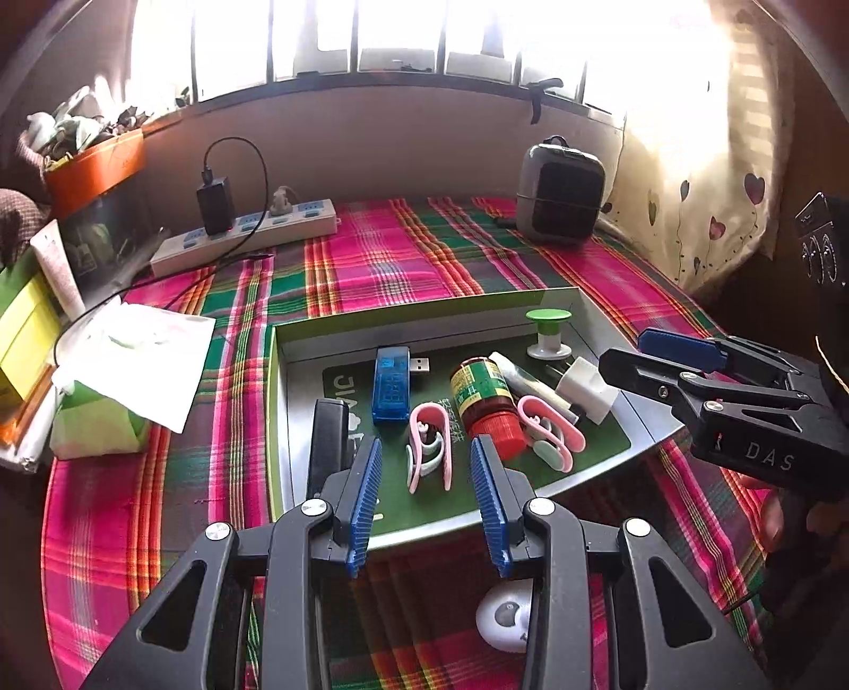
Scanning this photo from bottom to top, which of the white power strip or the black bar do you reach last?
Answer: The white power strip.
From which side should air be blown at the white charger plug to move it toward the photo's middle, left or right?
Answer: Right.
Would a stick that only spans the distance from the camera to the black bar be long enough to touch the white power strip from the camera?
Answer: No.
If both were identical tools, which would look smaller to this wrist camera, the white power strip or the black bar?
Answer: The white power strip.
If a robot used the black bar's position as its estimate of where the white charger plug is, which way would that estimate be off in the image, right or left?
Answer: Left.
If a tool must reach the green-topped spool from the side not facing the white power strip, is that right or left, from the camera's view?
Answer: Right.
